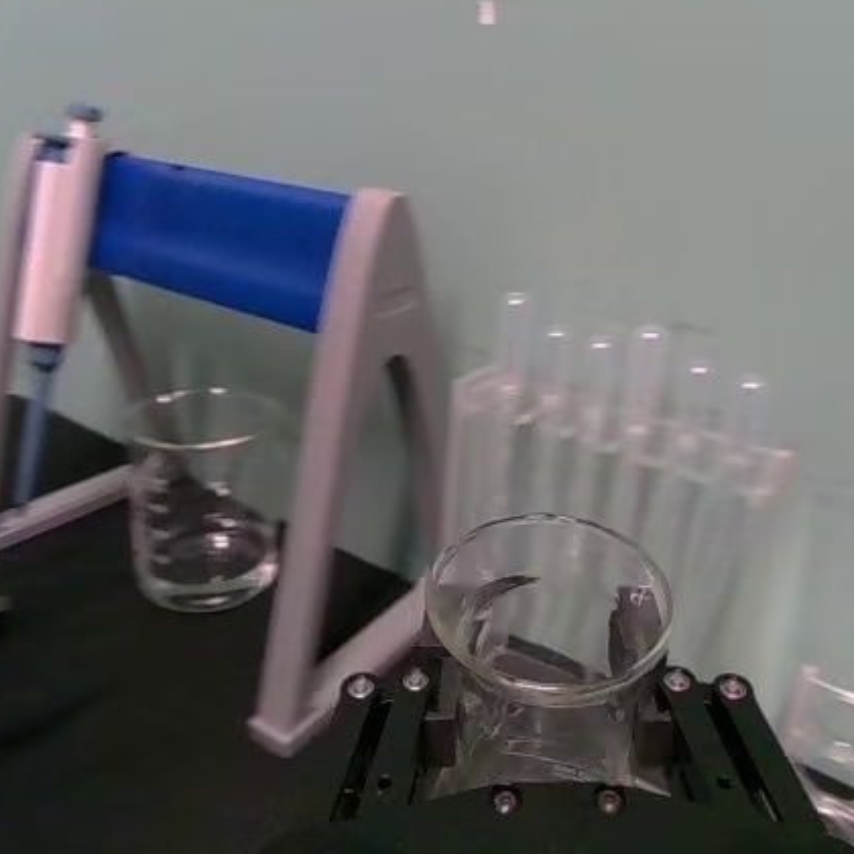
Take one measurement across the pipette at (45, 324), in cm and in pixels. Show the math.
Real size ≈ 23.4 cm
Endpoints: (21, 505), (75, 106)
Size in the image = √((75 - 21)² + (505 - 106)²) = 403 px
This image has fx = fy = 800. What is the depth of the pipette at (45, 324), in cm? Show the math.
Distance = focal length × real size / size in the image = 800 × 23.4 / 403 = 46.5 cm
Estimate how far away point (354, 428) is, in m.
0.38
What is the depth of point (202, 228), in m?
0.42
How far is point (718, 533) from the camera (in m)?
0.41
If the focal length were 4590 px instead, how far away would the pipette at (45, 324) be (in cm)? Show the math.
Distance = focal length × real size / size in the image = 4590 × 23.4 / 403 = 266.5 cm
